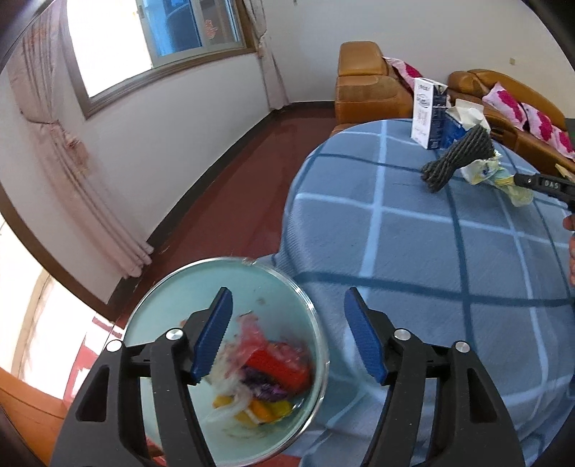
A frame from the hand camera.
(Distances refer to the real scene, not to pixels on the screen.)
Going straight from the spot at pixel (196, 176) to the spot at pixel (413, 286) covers 1.54 meters.
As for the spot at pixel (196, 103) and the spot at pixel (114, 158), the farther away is the spot at pixel (196, 103).
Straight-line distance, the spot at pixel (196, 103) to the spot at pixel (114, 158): 0.73 meters.
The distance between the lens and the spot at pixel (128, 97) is 0.75 meters.
